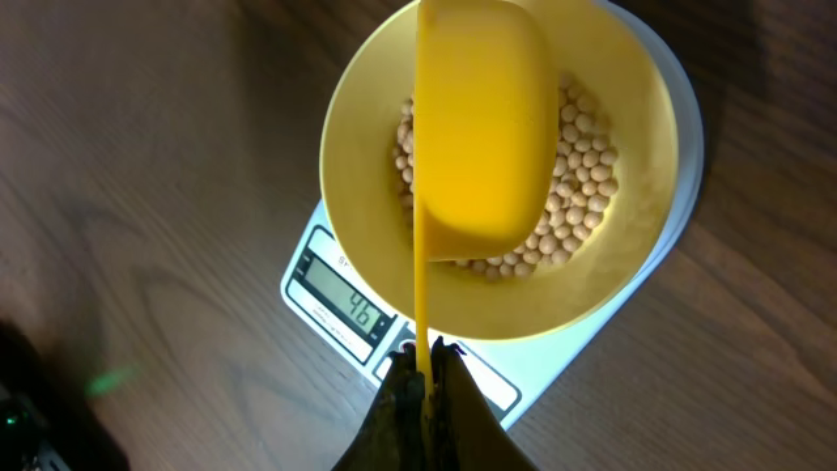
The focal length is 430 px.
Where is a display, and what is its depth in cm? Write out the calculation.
Location: (349, 301)
Edges: (310, 267), (375, 324)
Apparent size = √((375 − 310)² + (324 − 267)²) = 86 px
Actual size ≈ 5.1 cm
Depth = focal length × actual size / apparent size = 430 × 5.1 / 86 = 25.5 cm
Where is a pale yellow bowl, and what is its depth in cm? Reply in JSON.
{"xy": [513, 308], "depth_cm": 15.7}
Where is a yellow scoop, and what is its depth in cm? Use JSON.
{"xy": [487, 83], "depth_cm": 7.7}
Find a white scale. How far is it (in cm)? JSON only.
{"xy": [364, 329], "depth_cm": 24.2}
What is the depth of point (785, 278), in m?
0.18
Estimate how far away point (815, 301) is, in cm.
17.6
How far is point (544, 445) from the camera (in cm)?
22.5
